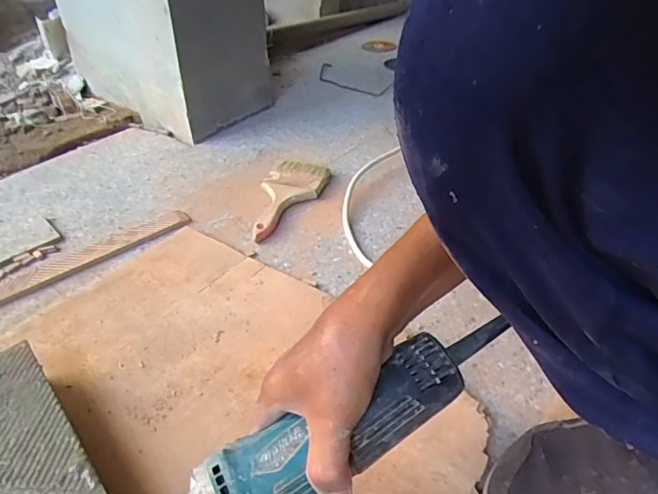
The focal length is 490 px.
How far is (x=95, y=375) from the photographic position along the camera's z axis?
0.53 m

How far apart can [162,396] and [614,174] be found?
0.47 metres

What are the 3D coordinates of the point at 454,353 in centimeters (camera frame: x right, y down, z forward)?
(9.6, 8.1, 37.8)

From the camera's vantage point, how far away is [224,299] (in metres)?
0.62

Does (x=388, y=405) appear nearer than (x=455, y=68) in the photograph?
No

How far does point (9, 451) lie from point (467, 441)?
15.67 inches

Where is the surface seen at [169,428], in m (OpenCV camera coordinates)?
(-0.157, 0.178, 0.482)

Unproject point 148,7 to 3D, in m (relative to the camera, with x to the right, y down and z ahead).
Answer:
(-0.300, -0.398, 0.818)

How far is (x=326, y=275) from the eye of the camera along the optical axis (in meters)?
0.66

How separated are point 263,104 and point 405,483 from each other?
34.22 inches

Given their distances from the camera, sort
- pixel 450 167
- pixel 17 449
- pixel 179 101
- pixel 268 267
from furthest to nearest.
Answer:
1. pixel 179 101
2. pixel 268 267
3. pixel 17 449
4. pixel 450 167

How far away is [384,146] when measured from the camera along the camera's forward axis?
0.95m

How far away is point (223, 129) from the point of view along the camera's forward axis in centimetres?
98.9

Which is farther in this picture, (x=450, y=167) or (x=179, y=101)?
(x=179, y=101)

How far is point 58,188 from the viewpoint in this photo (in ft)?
2.72

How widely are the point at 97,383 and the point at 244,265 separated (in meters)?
0.23

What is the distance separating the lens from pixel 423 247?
352mm

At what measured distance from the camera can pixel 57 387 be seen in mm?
512

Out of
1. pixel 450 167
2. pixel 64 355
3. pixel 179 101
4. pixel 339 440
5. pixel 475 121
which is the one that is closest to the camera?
pixel 475 121

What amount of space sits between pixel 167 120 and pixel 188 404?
2.076 feet

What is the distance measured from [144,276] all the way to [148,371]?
0.518ft

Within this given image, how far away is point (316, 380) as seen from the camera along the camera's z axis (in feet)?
1.06

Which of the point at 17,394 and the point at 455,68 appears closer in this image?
the point at 455,68
